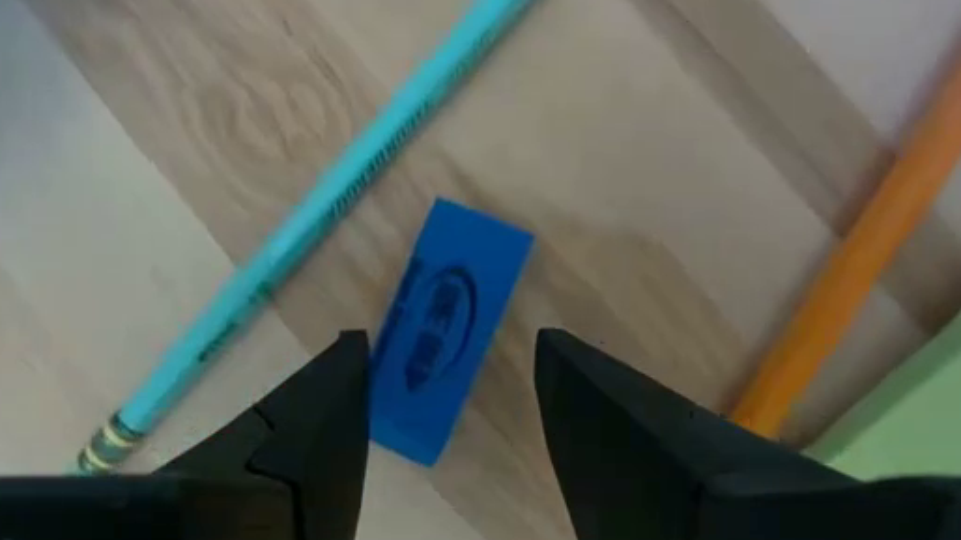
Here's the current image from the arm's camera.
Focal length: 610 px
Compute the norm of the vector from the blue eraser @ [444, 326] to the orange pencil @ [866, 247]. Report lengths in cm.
About 7.5cm.
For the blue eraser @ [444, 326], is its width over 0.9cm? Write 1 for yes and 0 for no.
1
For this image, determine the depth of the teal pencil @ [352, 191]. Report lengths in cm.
About 12.2cm.
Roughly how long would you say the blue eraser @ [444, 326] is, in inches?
About 2.0in.
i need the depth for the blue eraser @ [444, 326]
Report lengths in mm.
About 116mm.
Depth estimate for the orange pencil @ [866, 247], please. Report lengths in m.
About 0.104m.
